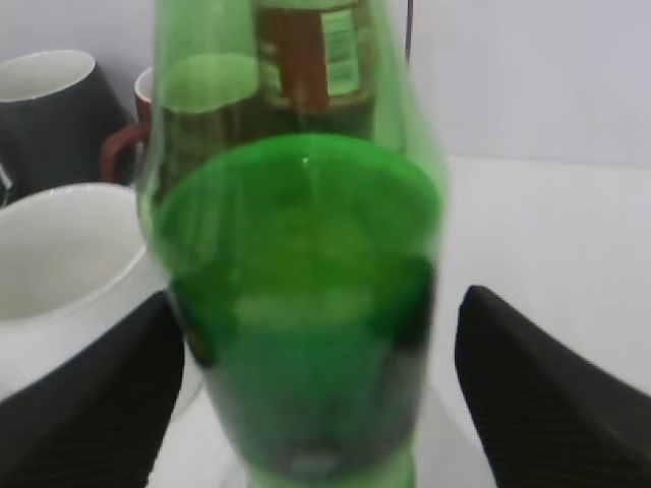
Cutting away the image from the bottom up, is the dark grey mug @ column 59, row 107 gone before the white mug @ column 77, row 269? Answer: no
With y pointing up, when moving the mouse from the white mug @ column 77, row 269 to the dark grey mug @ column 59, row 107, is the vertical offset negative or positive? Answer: positive
